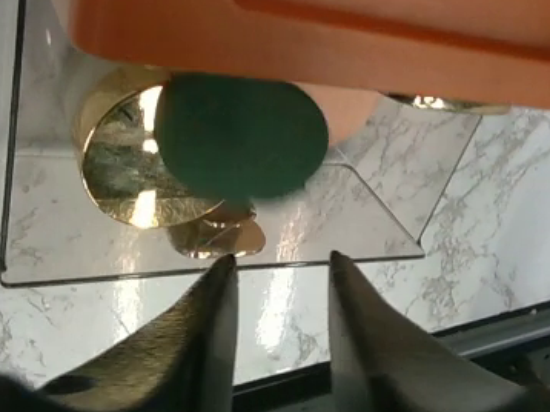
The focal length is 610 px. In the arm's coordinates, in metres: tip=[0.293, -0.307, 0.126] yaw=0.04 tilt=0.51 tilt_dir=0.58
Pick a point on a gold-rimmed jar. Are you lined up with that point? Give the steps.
Gold-rimmed jar: pixel (123, 151)
Going straight down, the gripper lands at: (156, 85)
Gap right in the picture ≈ -0.024 m
Gap up in the picture ≈ 0.007 m (as if seen from straight overhead; perspective puts the point's pixel below the landing spot)
Picture right, in the arm's axes = (cos(yaw), sin(yaw)) = (cos(0.04), sin(0.04)) = (0.999, 0.040)
Picture up, in the arm's axes = (-sin(yaw), cos(yaw)) = (-0.040, 0.999)
Move = gap right × picture right + gap up × picture up = -0.024 × (0.999, 0.040) + 0.007 × (-0.040, 0.999) = (-0.024, 0.006) m
Target = tip + move = (0.293, -0.307) + (-0.024, 0.006) = (0.269, -0.301) m
Distance to move = √((-0.024)² + 0.006²) = 0.025 m
Lined up (within 0.02 m)? 0.025 ≥ 0.02, so no
